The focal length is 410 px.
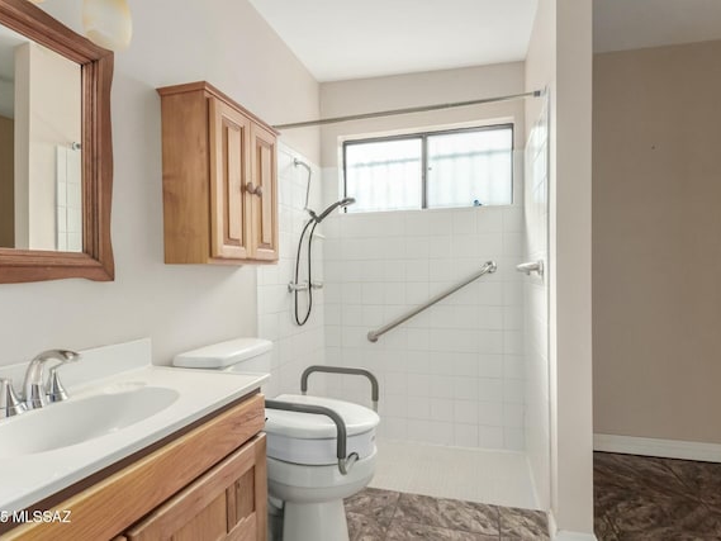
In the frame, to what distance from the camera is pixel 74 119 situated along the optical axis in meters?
1.19

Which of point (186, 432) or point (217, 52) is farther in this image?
point (217, 52)

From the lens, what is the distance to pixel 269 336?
7.10 feet

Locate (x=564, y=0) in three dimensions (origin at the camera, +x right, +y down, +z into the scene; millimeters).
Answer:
(792, -1047, 1578)

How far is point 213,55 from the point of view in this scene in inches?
70.6

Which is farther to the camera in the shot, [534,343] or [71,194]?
[534,343]

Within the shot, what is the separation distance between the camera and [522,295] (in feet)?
8.45

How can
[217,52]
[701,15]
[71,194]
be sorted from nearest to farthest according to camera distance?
[71,194]
[217,52]
[701,15]

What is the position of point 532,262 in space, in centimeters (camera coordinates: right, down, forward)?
(86, -4, 204)

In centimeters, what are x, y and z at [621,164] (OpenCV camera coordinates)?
(160, -65, 248)

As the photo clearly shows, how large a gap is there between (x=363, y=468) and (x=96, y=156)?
136cm

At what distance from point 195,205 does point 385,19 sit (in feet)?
5.02

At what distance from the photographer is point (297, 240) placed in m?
2.51

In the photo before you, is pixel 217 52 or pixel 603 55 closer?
pixel 217 52

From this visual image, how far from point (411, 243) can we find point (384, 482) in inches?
57.4

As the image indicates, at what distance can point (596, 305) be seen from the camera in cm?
253

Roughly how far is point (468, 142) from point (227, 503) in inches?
101

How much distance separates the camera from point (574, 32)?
1.58 metres

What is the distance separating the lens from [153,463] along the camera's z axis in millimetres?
832

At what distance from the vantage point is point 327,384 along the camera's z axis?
292 cm

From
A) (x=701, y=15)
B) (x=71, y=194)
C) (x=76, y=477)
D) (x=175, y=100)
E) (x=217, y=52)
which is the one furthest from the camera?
(x=701, y=15)

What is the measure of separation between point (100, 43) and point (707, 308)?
10.2ft

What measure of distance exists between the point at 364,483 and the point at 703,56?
118 inches
